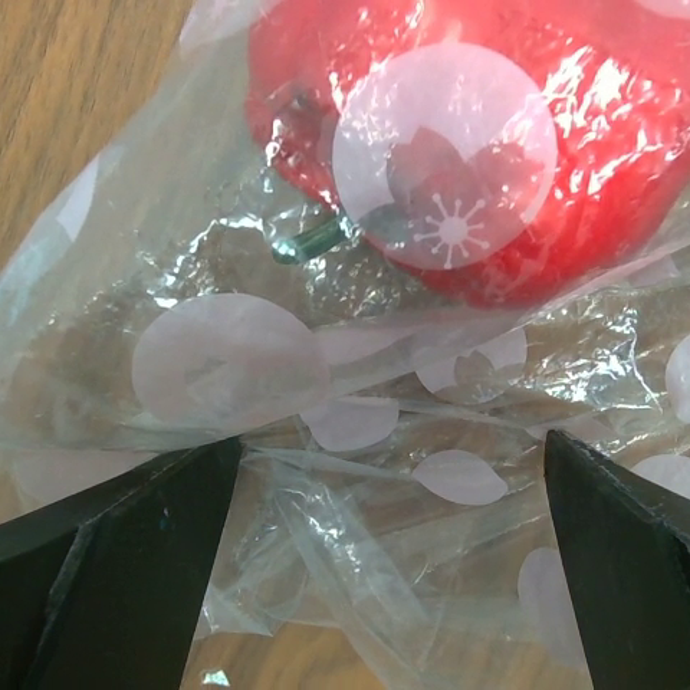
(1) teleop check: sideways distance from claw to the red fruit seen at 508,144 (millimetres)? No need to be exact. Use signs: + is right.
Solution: 21
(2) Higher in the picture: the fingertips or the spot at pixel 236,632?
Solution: the fingertips
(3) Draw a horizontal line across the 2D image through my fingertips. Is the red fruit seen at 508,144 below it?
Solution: no
